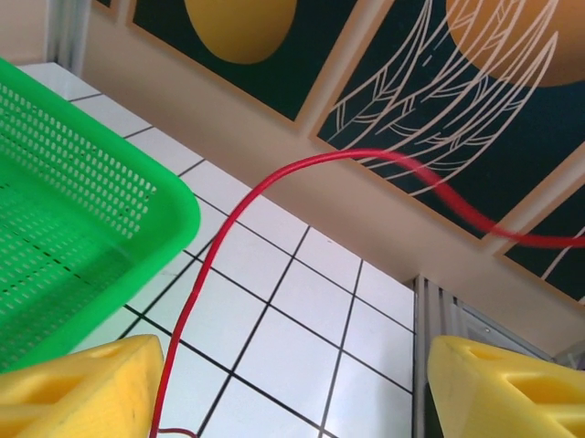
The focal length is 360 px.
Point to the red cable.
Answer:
[193, 296]

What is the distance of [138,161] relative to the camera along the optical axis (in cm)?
34.6

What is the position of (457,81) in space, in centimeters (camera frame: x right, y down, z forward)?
(22.3, -18.7, 48.0)

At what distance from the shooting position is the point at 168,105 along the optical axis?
625 mm

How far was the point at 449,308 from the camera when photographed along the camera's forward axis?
590 millimetres

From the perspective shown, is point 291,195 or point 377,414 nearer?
point 377,414

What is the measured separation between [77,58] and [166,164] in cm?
29.9

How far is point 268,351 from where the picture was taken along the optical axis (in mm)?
374

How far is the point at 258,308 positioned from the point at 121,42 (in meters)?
0.507

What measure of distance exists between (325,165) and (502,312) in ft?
1.290

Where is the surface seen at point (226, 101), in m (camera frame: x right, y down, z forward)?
(-0.106, -0.196, 0.593)

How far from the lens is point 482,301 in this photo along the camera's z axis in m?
0.616

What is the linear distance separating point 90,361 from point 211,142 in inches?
23.22

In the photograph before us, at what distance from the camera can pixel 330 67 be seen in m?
0.521

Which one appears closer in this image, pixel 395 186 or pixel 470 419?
pixel 470 419

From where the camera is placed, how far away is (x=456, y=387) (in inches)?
3.14

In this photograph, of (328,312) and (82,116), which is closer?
(82,116)

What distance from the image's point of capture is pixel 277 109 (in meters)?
0.574
